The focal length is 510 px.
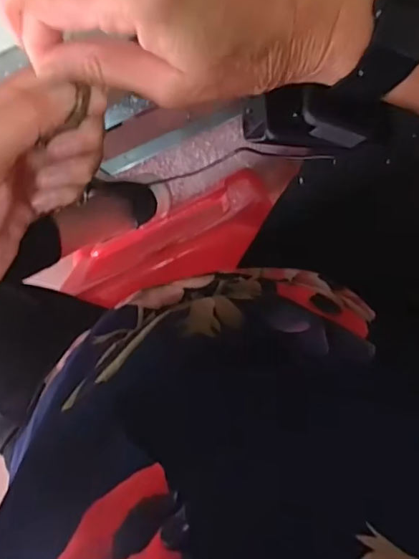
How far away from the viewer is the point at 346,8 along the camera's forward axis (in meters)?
0.187

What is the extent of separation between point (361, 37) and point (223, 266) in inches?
16.01

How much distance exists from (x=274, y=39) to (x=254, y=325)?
0.202m

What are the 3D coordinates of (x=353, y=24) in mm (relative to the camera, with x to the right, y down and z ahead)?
(55, -97, 188)

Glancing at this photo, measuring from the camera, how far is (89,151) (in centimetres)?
23.0

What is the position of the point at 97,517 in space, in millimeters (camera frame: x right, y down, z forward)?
(-51, 102, 242)

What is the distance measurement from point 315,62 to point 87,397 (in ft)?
0.752

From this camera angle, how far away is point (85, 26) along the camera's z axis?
0.566ft

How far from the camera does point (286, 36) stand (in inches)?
7.30

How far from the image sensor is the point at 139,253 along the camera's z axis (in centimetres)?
75.9

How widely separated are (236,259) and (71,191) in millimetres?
357

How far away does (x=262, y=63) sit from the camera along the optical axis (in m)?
0.191

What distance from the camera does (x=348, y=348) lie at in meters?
0.345

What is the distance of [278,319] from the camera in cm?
35.4

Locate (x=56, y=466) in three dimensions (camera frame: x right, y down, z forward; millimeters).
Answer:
(-87, 102, 300)

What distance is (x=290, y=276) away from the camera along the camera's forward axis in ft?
1.445
